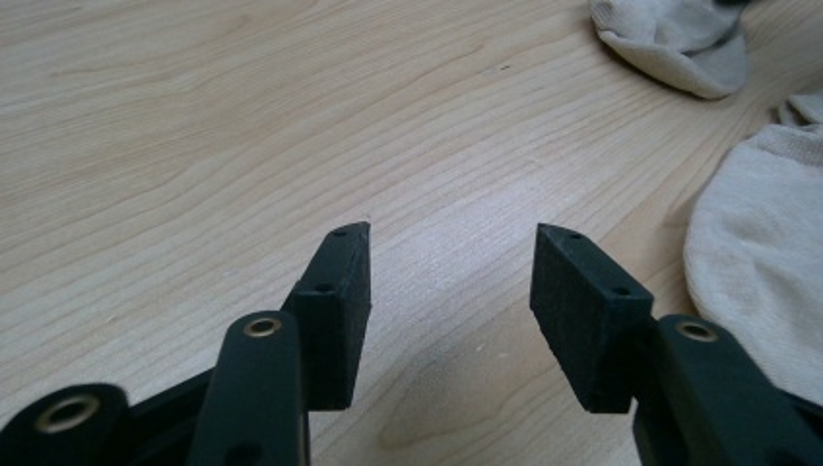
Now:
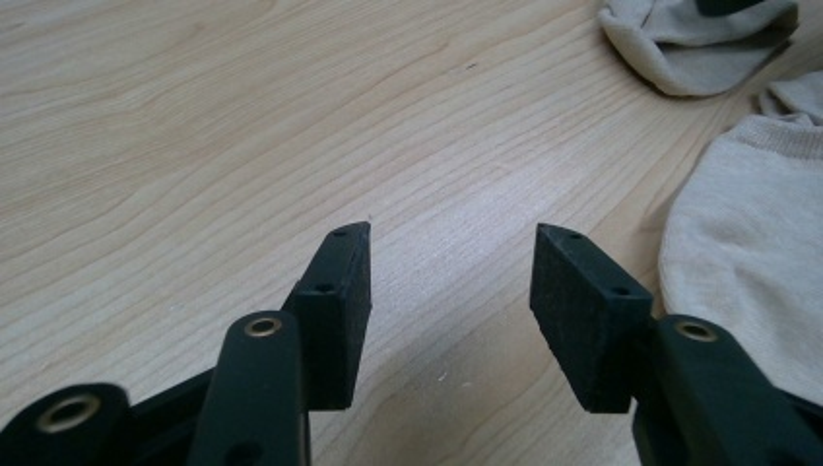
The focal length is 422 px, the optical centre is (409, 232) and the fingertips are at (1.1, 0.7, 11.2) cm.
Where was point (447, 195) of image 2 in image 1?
[483, 184]
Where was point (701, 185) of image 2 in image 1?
[723, 186]
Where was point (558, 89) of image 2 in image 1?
[588, 92]
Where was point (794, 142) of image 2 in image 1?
[812, 151]
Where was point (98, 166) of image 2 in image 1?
[154, 141]
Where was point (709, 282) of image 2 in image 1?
[731, 273]
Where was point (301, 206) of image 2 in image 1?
[346, 188]
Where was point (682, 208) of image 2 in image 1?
[705, 205]
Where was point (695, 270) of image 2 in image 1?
[718, 261]
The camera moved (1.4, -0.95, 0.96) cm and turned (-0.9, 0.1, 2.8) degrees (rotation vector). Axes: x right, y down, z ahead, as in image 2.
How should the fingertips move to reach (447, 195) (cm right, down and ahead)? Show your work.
Match in image 1: (483, 184)
Lens distortion: small
Without the rotation = (483, 184) rotated by (0.9, -0.1, -2.8) degrees = (480, 174)
Parallax in x = 480 - 447 = 33 px
Pixels from centre = 480 - 409 = 71 px
Depth = (focal length * move right - pixels from centre * move ahead) / parallax = (422 * 1.4 - 71 * 0.96) / 33 = (590.8 - 68.16) / 33 = 522.64 / 33 = 15.8 cm
Right of the camera = (x - centre x) * depth / focal length = (447 - 409) * 15.8 / 422 = 1.4 cm
Down from the camera = (y - centre y) * depth / focal length = (195 - 232) * 15.8 / 422 = -1.4 cm
From the fingertips = (right, down, depth) - fingertips = (1.4, -1.4, 15.8) - (1.1, 0.7, 11.2) = (0.3, -2.1, 4.6) cm
Between the fingers? no
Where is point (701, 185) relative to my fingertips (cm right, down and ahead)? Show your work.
Match in image 1: (723, 186)
Lens distortion: small
Without the rotation = (723, 186) rotated by (0.9, -0.1, -2.8) degrees = (720, 164)
Parallax in y = 164 - 185 = -21 px
Pixels from centre = 164 - 232 = -68 px
Depth = (focal length * move down - pixels from centre * move ahead) / parallax = (422 * (-0.95) - (-68) * 0.96) / (-21) = (-400.9 - (-65.28)) / (-21) = -335.62 / (-21) = 16.0 cm
Right of the camera = (x - centre x) * depth / focal length = (701 - 409) * 16.0 / 422 = 11.1 cm
Down from the camera = (y - centre y) * depth / focal length = (185 - 232) * 16.0 / 422 = -1.8 cm
From the fingertips = (right, down, depth) - fingertips = (11.1, -1.8, 16.0) - (1.1, 0.7, 11.2) = (10.0, -2.5, 4.8) cm
Between the fingers? no
